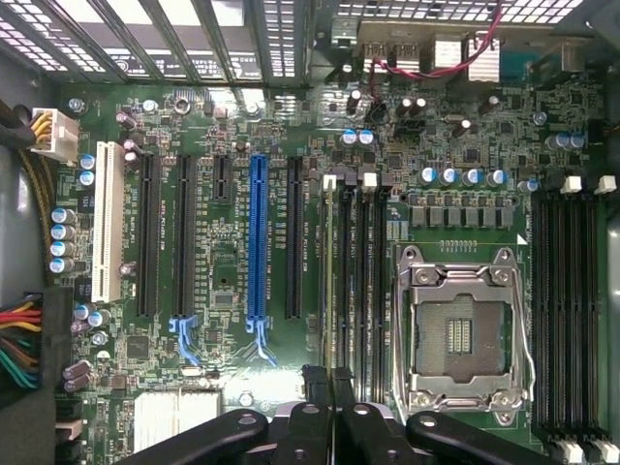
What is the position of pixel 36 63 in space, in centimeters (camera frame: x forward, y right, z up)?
(19.4, -14.1, 9.0)

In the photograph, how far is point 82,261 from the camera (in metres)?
0.212

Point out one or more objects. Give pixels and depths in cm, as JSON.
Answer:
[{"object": "processor socket", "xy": [463, 334], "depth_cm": 21.6}, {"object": "motherboard", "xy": [223, 281], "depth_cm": 21.5}]

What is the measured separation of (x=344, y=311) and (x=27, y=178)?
0.609 ft

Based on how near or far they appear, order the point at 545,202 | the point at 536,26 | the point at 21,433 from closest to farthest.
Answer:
1. the point at 21,433
2. the point at 536,26
3. the point at 545,202

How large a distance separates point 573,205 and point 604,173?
0.100 ft

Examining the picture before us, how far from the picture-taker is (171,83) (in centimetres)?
21.7

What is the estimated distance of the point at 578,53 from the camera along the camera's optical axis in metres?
0.204

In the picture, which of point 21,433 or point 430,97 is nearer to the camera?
point 21,433

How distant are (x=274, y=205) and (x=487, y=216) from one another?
0.122 m

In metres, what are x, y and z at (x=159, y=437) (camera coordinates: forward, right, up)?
(0.203, -0.080, -0.108)

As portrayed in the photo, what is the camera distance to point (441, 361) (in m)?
0.215

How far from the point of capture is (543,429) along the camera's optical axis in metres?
0.213

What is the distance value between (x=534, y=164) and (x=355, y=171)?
112 mm

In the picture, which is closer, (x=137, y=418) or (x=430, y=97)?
(x=137, y=418)

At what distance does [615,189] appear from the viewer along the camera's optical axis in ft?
0.716

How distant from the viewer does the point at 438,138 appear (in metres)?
0.223

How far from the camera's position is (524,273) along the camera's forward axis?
8.73 inches
